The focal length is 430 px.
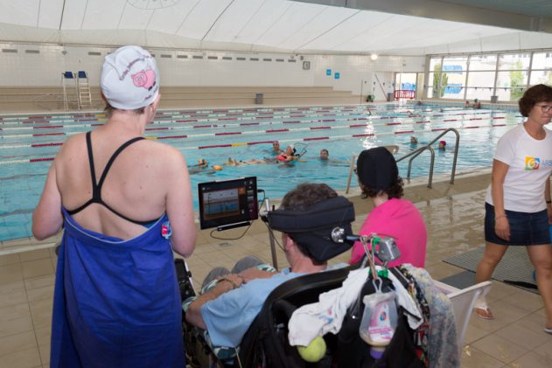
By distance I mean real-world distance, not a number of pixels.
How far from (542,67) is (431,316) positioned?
86.2 feet

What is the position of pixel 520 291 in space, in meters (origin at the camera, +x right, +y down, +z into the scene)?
(1.97, 0.87, 3.45)

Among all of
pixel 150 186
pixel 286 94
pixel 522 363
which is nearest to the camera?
pixel 150 186

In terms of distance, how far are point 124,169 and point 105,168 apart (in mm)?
59

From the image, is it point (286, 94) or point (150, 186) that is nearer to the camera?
point (150, 186)

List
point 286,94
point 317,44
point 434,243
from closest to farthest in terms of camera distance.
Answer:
point 434,243 < point 317,44 < point 286,94

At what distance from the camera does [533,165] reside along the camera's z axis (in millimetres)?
2649

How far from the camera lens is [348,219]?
54.3 inches

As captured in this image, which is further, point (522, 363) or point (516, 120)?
point (516, 120)

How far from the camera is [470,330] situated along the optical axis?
289 centimetres

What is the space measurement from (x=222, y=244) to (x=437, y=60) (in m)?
27.7

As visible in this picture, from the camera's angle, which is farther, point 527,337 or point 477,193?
point 477,193

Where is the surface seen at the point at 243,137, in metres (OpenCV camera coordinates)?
(-1.00, -1.43, 13.12)

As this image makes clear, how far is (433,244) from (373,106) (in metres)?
21.0

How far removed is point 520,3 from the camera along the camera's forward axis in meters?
9.07

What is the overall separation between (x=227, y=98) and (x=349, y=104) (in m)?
7.29

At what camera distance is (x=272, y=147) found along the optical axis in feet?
37.0

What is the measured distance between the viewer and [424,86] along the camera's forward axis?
2903 centimetres

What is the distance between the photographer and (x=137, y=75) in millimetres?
1283

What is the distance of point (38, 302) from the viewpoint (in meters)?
3.14

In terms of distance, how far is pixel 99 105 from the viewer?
19264mm

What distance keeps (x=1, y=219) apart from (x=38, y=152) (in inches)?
186

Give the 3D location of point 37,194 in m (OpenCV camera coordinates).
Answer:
(-4.22, 0.18, 7.55)
